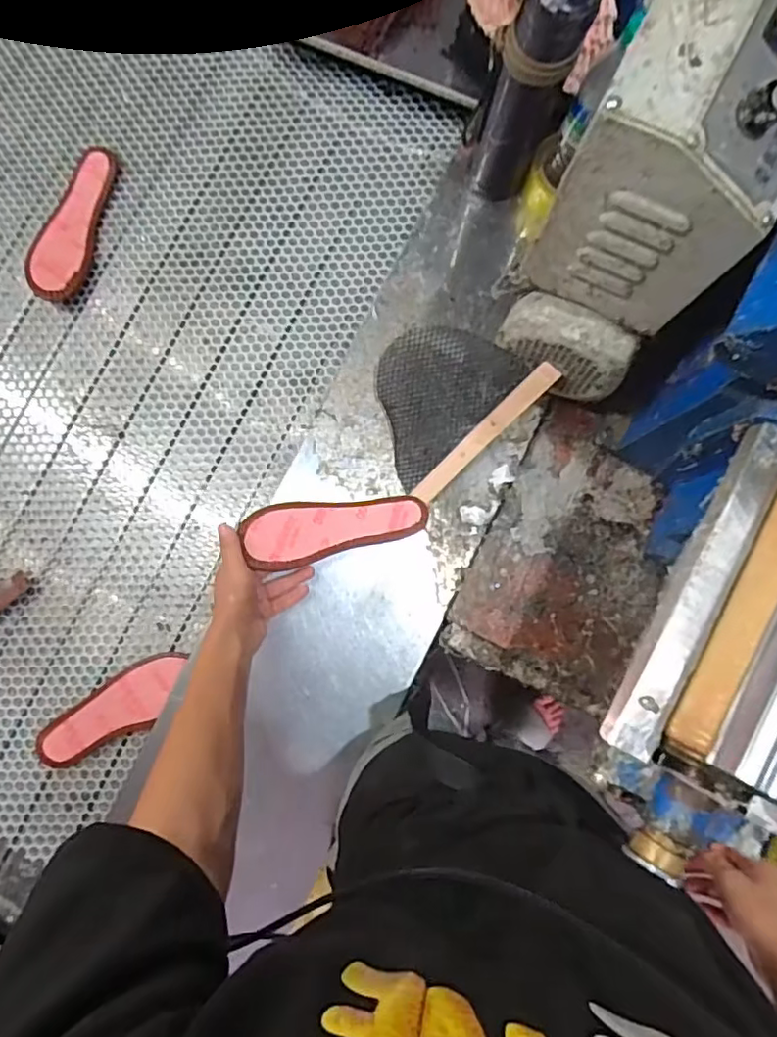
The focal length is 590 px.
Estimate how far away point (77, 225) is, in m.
0.78
